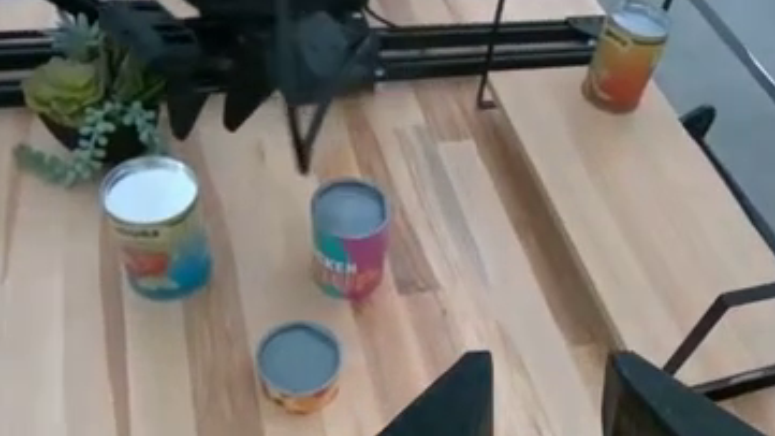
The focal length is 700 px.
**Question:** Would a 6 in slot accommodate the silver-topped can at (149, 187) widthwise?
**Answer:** yes

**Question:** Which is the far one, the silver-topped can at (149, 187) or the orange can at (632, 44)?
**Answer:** The orange can is further away.

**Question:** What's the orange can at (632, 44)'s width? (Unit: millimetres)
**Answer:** 63 mm wide.

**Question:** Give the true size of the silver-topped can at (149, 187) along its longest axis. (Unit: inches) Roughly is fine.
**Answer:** close to 5 in

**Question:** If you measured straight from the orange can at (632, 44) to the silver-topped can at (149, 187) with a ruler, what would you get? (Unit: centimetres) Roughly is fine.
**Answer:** Best guess: 47 cm.

